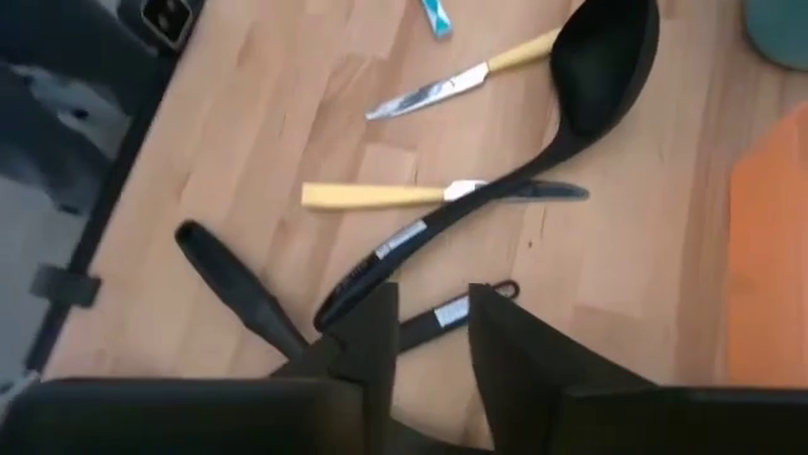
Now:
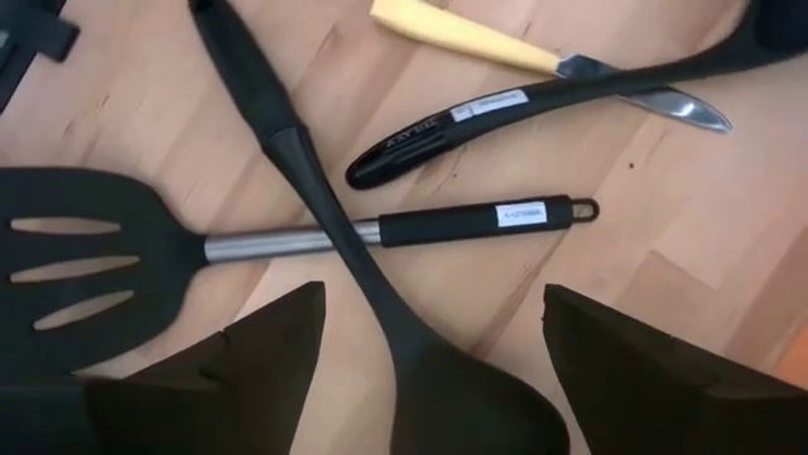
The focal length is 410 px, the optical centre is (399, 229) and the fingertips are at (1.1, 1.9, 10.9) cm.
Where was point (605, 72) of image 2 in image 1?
[479, 186]
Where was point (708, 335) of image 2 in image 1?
[655, 358]
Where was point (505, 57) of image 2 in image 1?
[406, 201]
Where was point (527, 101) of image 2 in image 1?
[426, 228]
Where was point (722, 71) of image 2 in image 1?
[559, 161]
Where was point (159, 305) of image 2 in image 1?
out of view
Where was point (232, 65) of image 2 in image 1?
[212, 269]
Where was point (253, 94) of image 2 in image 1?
[230, 286]
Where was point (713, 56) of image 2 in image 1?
[549, 152]
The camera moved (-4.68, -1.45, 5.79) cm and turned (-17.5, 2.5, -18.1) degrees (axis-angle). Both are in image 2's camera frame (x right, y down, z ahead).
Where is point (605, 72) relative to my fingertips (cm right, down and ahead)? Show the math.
Same point in image 1: (479, 186)
Lens distortion: small
Corrected for the turn = (479, 186) rotated by (17.5, -2.5, 18.1) degrees = (496, 81)
Parallax in x = 496 - 605 = -109 px
Pixels from centre = 496 - 399 = 97 px
Depth = (focal length * move right - pixels from centre * move ahead) / parallax = (410 * (-4.68) - 97 * 5.79) / (-109) = (-1918.8 - 561.63) / (-109) = -2480.43 / (-109) = 22.8 cm
Right of the camera: about 11.6 cm
Down from the camera: about -8.8 cm
Offset = (right, down, depth) - fingertips = (11.6, -8.8, 22.8) - (1.1, 1.9, 10.9) = (10.5, -10.7, 11.9) cm
Would closing now pinch that exact spot? no
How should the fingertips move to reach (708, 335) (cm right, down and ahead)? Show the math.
Same point in image 1: (655, 358)
Lens distortion: small
Corrected for the turn = (655, 358) rotated by (17.5, -2.5, 18.1) degrees = (585, 292)
Parallax in x = 585 - 708 = -123 px
Pixels from centre = 585 - 399 = 186 px
Depth = (focal length * move right - pixels from centre * move ahead) / parallax = (410 * (-4.68) - 186 * 5.79) / (-123) = (-1918.8 - 1076.94) / (-123) = -2995.74 / (-123) = 24.4 cm
Right of the camera: about 18.7 cm
Down from the camera: about 6.4 cm
Offset = (right, down, depth) - fingertips = (18.7, 6.4, 24.4) - (1.1, 1.9, 10.9) = (17.6, 4.5, 13.5) cm
Would closing now pinch that exact spot? no
